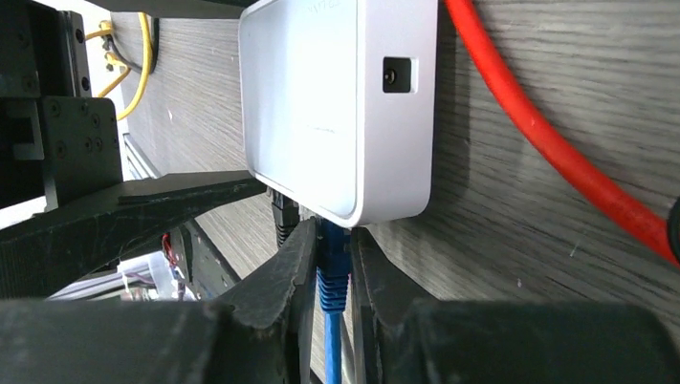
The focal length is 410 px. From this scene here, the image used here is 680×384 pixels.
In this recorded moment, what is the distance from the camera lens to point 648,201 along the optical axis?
0.270 ft

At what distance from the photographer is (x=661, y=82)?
2.99 inches

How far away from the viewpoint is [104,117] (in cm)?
17.9

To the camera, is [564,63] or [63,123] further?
[63,123]

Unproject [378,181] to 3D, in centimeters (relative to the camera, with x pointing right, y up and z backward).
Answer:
(1.0, 0.3, -10.6)

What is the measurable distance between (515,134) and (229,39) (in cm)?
19.3

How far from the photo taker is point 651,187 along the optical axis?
0.08 meters

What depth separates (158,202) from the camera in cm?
15.1

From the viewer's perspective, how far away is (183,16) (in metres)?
0.18

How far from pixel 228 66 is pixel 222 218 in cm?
13.5

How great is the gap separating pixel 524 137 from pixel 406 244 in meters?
0.06

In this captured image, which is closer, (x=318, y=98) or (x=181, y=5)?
(x=318, y=98)

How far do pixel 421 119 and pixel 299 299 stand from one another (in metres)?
0.06

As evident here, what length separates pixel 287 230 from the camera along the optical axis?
0.18m

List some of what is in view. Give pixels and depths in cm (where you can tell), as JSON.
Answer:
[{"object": "blue plug", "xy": [333, 274], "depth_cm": 14.0}, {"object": "switch", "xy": [317, 97], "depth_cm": 12.1}, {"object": "red cable", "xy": [529, 126]}]

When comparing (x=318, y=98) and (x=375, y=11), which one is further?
(x=318, y=98)

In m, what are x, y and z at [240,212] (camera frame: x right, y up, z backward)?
(-0.071, -0.015, -0.297)

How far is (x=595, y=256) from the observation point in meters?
0.09
